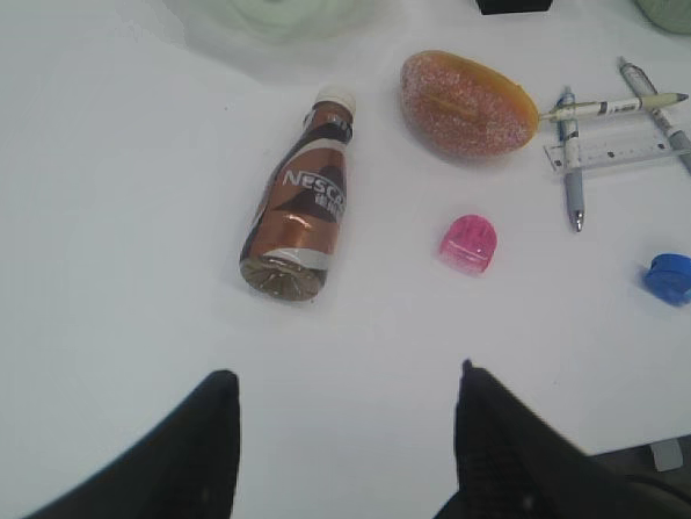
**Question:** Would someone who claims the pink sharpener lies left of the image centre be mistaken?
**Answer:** yes

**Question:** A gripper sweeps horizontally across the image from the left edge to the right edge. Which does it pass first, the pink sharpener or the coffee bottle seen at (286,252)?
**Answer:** the coffee bottle

